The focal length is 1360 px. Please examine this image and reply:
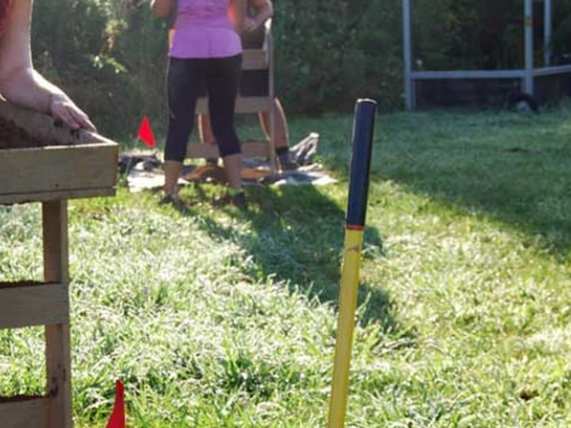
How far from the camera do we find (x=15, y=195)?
2.99 metres

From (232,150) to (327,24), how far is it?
8160 mm

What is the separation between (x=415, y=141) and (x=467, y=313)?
6422 mm

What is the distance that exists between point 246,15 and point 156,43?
16.9ft

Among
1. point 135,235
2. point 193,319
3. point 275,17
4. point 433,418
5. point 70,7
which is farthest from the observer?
point 275,17

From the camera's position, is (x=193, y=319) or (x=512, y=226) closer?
(x=193, y=319)

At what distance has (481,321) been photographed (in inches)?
225

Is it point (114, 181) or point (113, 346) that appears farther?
point (113, 346)

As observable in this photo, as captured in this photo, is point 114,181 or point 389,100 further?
point 389,100

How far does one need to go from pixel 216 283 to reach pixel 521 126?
7.78 meters

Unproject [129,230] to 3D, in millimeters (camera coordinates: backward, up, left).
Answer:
(-7396, -93, 851)

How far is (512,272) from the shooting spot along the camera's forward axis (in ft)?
21.9

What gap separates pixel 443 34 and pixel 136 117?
561cm

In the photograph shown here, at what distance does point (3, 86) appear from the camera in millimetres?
3621

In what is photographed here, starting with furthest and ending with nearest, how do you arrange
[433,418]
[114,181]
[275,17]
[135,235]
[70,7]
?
[275,17]
[70,7]
[135,235]
[433,418]
[114,181]

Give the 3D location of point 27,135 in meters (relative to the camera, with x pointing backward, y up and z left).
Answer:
(-3.49, 0.20, 0.67)

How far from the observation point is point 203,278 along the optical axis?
6087 millimetres

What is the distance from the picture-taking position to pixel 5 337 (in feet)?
16.5

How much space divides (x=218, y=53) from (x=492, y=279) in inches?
106

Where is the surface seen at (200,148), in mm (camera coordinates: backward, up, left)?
(-9580, 461, 598)

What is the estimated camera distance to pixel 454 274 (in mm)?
6586

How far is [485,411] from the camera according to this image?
4.40m

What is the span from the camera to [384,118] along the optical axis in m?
14.5
